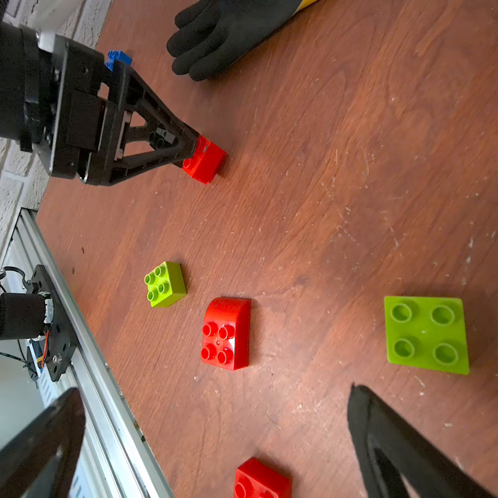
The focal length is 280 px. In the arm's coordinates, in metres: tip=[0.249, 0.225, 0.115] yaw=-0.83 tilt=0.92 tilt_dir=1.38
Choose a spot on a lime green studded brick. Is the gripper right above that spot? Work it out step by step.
Lime green studded brick: pixel (424, 322)
Going straight down, the gripper lands at: (323, 363)
Offset right in the image ≈ 0.056 m
Offset up in the image ≈ 0.025 m
Image right, in the arm's axes = (cos(yaw), sin(yaw)) = (cos(-0.83), sin(-0.83)) = (0.675, -0.738)
Image up, in the arm's axes = (-sin(yaw), cos(yaw)) = (0.738, 0.675)
Move = offset right × image right + offset up × image up = 0.056 × (0.675, -0.738) + 0.025 × (0.738, 0.675) = (0.056, -0.024) m
New position = tip + move = (0.249, 0.225) + (0.056, -0.024) = (0.305, 0.201) m
Length of the move = √(0.056² + (-0.024)²) = 0.061 m
Lined up (within 0.02 m)? 0.061 ≥ 0.02, so no
